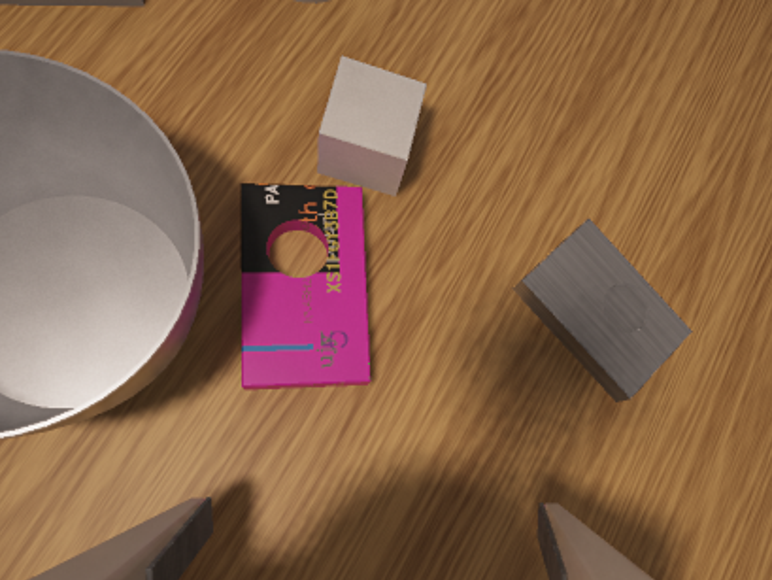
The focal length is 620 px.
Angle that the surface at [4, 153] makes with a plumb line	13 deg
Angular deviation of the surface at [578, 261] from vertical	90 deg
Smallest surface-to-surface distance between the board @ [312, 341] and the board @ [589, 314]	6.1 centimeters
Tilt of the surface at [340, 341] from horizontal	0 deg
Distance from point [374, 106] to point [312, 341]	8.7 centimeters
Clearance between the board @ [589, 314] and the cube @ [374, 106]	6.1 centimeters
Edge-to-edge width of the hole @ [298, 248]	2.2 centimeters
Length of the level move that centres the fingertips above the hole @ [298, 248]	9.7 centimeters
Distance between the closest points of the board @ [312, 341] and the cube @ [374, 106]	0.5 centimeters
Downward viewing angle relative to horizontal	73 deg
